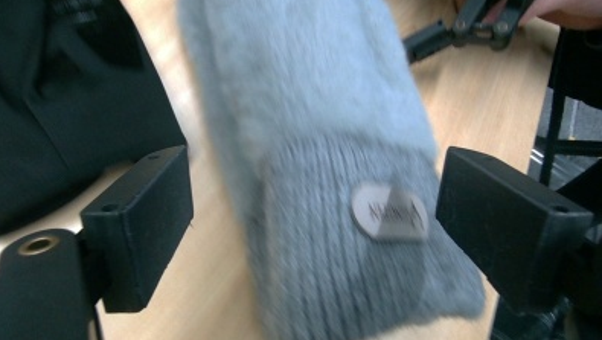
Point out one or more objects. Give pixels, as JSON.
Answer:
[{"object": "ribbed cuff", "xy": [351, 247]}]

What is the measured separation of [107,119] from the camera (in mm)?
150

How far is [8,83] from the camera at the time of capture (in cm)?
14.6

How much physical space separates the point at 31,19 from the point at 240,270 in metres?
0.167

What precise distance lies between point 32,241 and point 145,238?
2.1 cm

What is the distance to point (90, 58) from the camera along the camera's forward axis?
0.163m

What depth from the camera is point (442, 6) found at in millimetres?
282

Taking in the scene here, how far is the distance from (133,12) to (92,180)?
0.113m

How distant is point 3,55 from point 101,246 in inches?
5.77

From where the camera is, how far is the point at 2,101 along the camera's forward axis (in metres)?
0.141

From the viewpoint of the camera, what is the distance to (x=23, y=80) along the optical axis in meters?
0.149

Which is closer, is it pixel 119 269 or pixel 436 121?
pixel 119 269

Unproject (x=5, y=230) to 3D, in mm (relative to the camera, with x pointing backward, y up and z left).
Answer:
(-131, -25, 121)

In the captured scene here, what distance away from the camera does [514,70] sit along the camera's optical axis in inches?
10.73

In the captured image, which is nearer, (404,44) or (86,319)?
(86,319)

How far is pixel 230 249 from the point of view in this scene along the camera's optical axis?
0.518 feet

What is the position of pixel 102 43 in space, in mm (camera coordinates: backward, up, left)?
(-170, 66, 104)

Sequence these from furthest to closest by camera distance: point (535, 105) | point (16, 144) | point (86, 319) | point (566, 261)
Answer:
1. point (535, 105)
2. point (16, 144)
3. point (566, 261)
4. point (86, 319)
